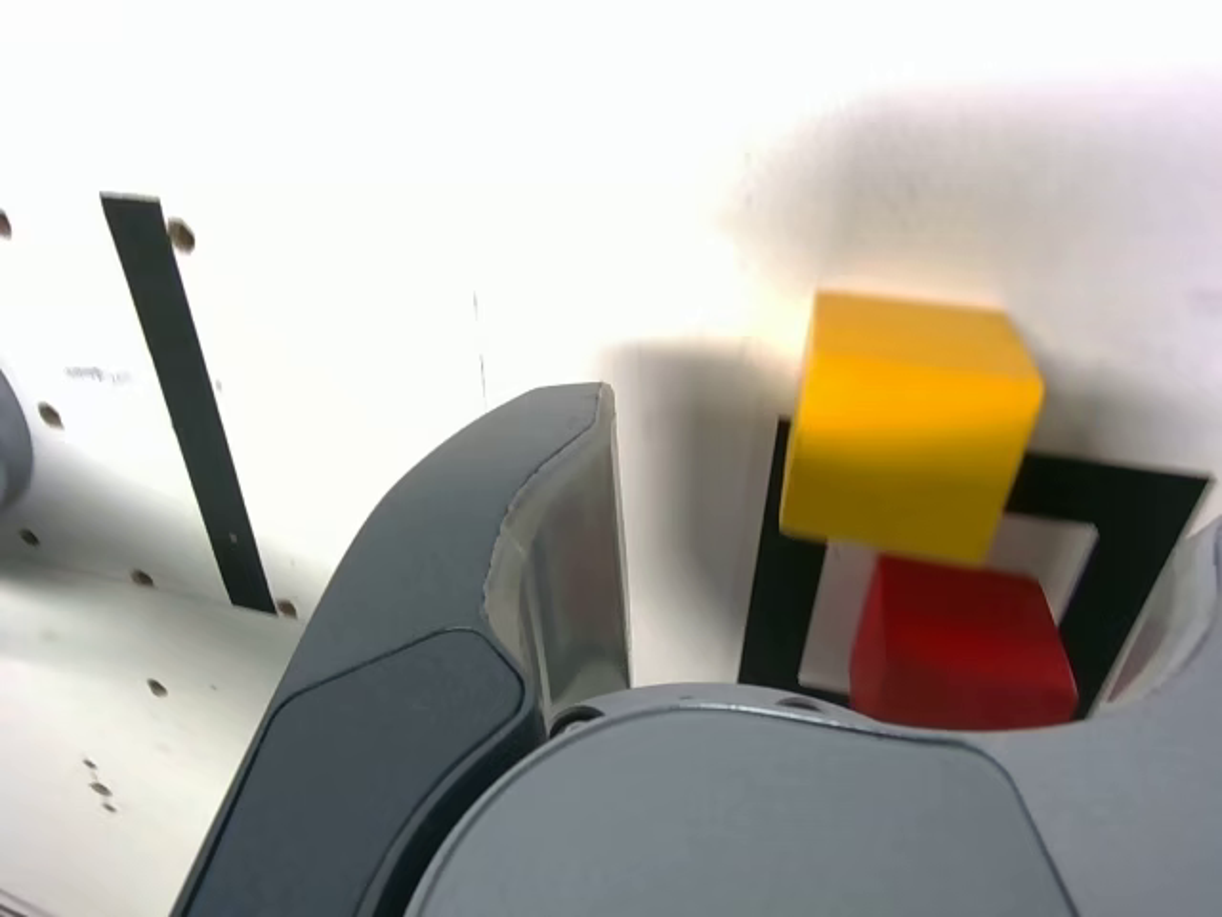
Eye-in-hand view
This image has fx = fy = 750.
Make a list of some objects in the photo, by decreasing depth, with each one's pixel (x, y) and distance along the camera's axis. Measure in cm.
red cube: [938, 646]; 16.8 cm
yellow cube: [911, 426]; 13.8 cm

